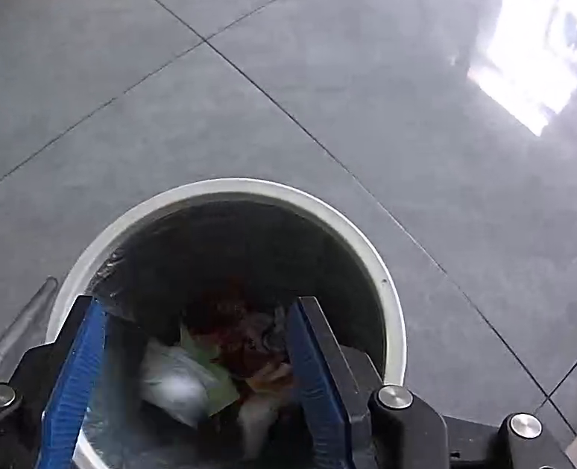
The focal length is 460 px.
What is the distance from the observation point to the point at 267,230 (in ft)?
1.163

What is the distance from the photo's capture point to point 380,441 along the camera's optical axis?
75 millimetres

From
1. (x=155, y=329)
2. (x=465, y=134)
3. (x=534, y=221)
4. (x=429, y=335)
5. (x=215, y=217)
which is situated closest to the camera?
(x=215, y=217)

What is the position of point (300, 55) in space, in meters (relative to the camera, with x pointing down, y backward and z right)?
(-0.299, -0.737, 0.027)

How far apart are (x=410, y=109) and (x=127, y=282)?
0.505 meters

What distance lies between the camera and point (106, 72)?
0.771 m

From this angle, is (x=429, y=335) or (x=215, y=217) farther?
(x=429, y=335)

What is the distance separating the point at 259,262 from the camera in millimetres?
391

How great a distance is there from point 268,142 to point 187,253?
0.333 m

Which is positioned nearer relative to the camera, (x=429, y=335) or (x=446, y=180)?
(x=429, y=335)

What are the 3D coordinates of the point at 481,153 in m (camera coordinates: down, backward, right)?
(-0.111, -0.628, 0.289)

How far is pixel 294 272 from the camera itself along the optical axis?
38.4 cm

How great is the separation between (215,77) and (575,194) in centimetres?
60.9

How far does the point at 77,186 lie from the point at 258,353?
1.390 ft

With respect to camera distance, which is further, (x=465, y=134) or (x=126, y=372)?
(x=465, y=134)

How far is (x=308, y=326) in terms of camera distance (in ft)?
0.346

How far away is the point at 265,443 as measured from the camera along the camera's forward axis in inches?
15.99

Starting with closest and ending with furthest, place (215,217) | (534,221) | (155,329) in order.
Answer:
(215,217) → (155,329) → (534,221)

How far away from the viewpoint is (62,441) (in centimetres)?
7.1

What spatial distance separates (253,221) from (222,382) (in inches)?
6.63

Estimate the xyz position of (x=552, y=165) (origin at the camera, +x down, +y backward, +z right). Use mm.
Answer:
(-91, -611, 407)

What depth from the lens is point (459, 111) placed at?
662 millimetres

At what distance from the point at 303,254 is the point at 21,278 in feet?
1.567
